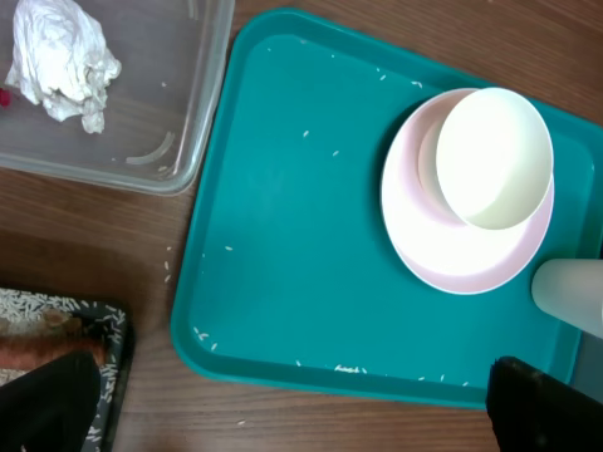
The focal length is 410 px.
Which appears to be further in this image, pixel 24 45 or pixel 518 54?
pixel 518 54

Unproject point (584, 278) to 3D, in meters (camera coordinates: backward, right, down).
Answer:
(-0.366, 0.254, 0.047)

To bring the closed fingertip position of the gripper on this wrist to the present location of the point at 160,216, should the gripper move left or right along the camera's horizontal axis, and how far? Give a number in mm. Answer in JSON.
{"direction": "left", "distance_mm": 108}

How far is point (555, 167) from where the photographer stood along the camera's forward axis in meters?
0.421

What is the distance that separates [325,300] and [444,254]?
12.2cm

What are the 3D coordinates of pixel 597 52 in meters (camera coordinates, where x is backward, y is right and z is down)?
(-0.432, 0.312, -0.184)

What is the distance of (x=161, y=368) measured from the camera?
32.7 cm

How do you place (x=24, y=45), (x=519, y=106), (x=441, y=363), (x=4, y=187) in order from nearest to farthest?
(x=24, y=45)
(x=4, y=187)
(x=519, y=106)
(x=441, y=363)

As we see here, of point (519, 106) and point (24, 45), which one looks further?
point (519, 106)

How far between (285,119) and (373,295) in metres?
0.174

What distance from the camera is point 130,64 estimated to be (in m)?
0.301

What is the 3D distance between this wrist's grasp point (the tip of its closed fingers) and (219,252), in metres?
0.244

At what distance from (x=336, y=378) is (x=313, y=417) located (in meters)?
0.043

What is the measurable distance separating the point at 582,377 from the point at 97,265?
18.73 inches

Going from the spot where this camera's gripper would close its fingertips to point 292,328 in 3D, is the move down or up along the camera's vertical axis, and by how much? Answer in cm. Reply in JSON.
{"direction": "down", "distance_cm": 5.5}

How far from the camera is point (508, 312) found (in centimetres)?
41.6

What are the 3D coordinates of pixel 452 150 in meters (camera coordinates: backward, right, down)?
(-0.378, 0.140, -0.070)

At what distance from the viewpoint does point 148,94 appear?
0.306 meters

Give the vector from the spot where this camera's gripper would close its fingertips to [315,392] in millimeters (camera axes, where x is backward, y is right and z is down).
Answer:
(-272, 15, 116)

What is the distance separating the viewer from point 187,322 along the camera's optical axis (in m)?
0.326

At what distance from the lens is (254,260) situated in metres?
0.339

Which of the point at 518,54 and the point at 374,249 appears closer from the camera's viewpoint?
the point at 374,249

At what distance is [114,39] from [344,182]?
0.210 meters

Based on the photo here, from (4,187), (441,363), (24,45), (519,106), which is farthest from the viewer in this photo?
(441,363)

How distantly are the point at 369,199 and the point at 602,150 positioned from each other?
0.265 metres

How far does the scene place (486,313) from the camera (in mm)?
409

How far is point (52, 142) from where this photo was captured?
0.950 feet
